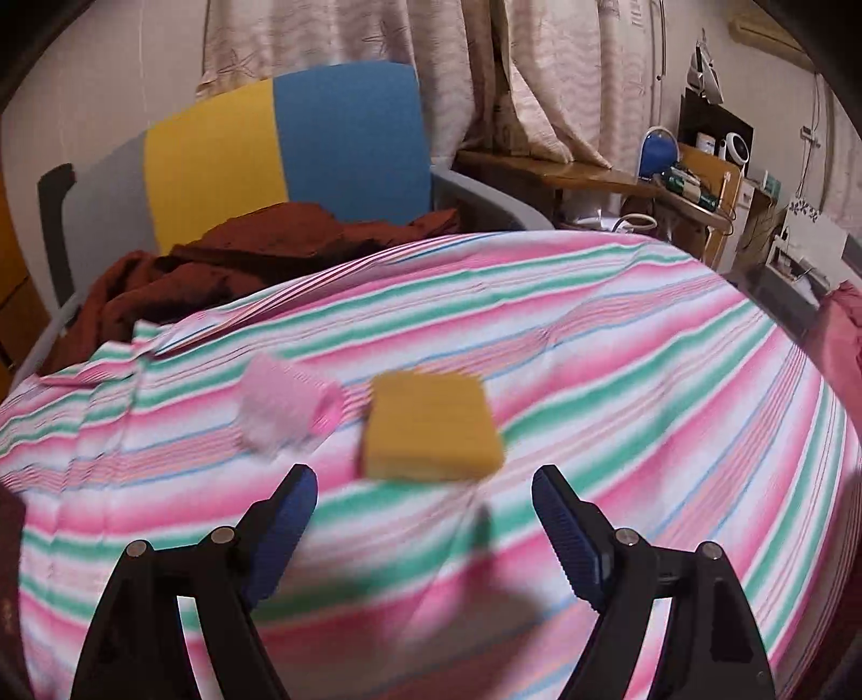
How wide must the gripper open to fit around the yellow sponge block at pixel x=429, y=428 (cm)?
6.2 cm.

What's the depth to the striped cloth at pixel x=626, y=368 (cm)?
22.0 cm.

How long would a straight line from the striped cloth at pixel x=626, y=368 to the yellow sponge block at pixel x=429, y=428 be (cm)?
17.1 cm.

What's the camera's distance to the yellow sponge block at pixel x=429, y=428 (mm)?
153 mm.

